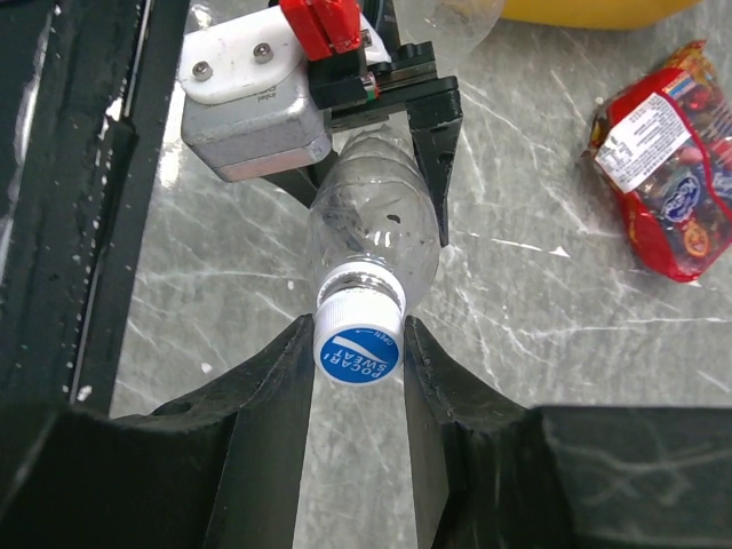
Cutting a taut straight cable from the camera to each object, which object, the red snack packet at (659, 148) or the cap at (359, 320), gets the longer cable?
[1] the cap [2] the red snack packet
2
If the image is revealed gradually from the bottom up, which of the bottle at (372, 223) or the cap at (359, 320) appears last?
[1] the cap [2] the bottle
2
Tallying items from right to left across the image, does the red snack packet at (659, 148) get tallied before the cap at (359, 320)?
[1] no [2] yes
2
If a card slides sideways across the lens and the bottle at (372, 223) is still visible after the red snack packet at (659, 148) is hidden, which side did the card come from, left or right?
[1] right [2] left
1
